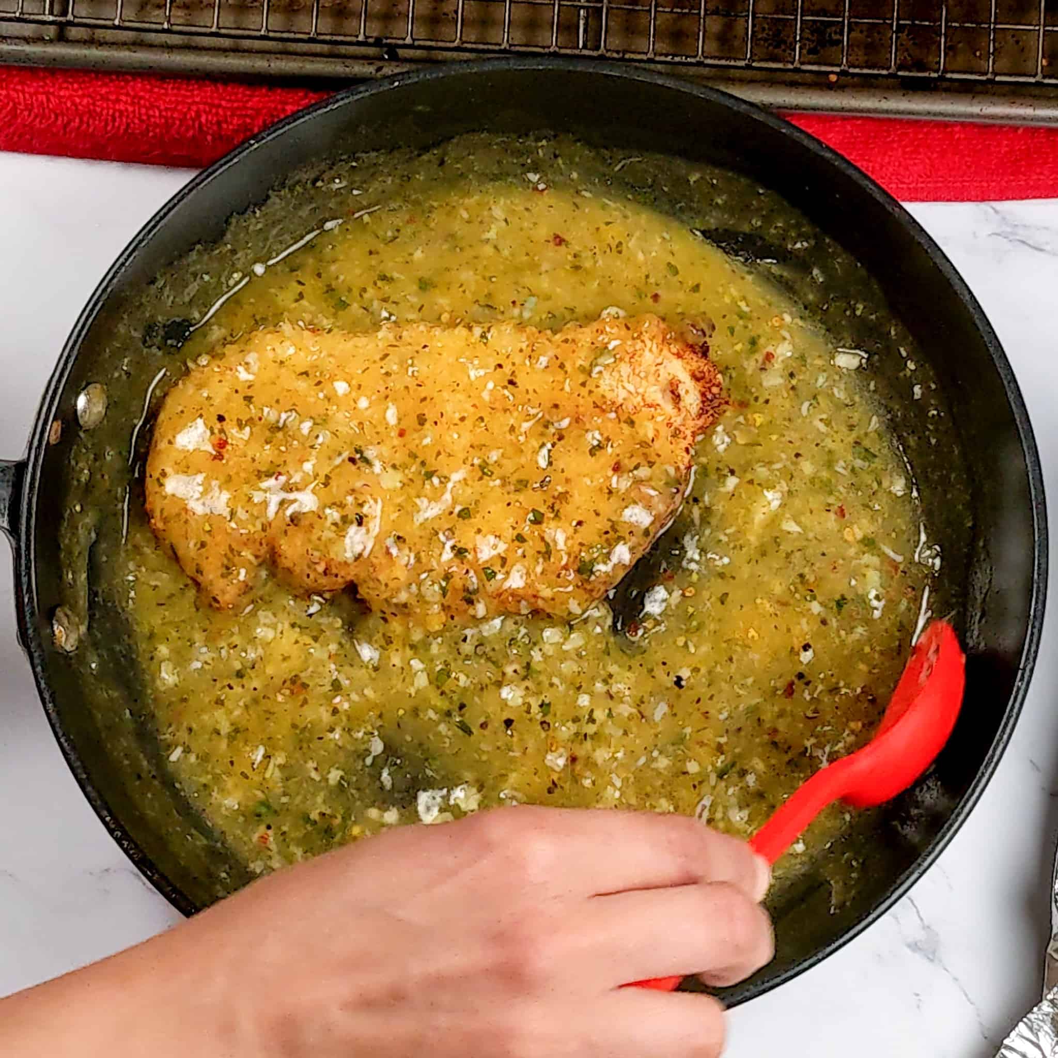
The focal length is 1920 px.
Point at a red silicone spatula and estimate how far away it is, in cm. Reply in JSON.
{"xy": [883, 755], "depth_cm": 54.0}
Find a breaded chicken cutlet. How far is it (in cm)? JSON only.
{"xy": [430, 464], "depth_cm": 57.3}
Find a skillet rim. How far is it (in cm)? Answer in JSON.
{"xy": [615, 71], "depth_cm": 55.2}
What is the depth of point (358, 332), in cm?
59.1
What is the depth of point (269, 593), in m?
0.584
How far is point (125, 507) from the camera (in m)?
0.591
